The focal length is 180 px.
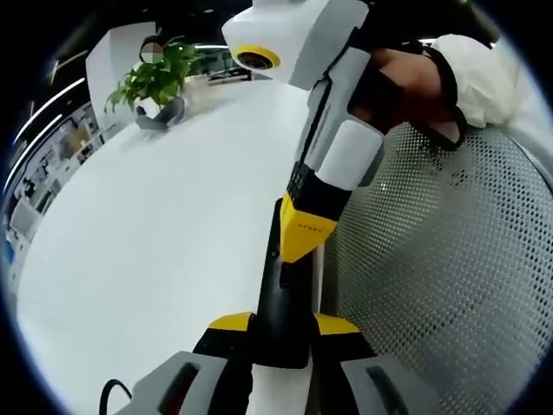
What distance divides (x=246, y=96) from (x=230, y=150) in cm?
48.8

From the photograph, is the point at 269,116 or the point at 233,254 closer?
the point at 233,254

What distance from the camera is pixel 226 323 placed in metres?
0.082

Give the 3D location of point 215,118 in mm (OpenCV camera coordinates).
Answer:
(-168, -247, 445)

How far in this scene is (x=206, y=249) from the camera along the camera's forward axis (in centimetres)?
16.2

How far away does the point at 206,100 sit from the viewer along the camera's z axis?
1.767 feet

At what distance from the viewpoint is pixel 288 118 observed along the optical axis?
0.397m

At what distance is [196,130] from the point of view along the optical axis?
39.3 cm

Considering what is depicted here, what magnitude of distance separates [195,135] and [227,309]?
0.380 meters

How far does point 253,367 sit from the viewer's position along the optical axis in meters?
0.090

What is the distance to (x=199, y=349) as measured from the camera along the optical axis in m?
0.058

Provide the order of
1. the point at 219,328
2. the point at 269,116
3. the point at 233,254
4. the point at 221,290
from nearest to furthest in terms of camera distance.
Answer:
the point at 219,328 → the point at 221,290 → the point at 233,254 → the point at 269,116

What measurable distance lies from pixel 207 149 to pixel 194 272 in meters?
0.233

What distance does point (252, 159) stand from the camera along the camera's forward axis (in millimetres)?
267

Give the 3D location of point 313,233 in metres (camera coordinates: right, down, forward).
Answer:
(0.021, 0.015, 0.103)

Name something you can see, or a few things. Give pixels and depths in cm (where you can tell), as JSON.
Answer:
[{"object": "round white table", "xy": [154, 216], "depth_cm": 19.7}, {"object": "grey mesh chair", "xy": [450, 286]}, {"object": "long black remote", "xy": [280, 299], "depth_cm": 10.2}, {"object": "potted plant", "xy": [154, 77]}]

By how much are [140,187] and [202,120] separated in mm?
294
